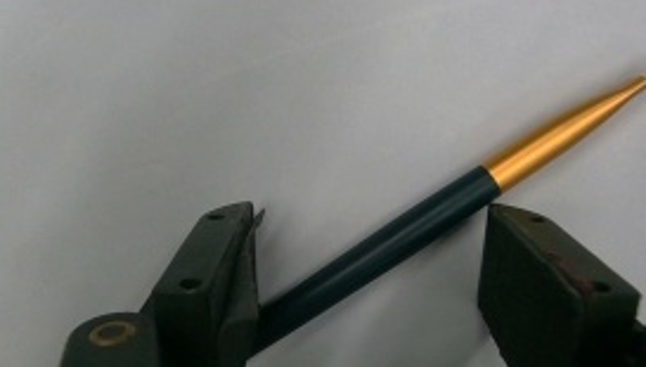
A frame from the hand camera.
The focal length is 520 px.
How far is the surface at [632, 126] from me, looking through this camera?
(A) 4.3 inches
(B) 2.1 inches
A

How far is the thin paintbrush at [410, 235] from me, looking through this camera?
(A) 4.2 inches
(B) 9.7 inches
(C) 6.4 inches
A

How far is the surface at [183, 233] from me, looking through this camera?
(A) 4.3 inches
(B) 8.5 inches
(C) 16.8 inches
A

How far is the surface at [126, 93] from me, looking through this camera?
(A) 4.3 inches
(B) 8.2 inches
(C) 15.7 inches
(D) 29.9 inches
A

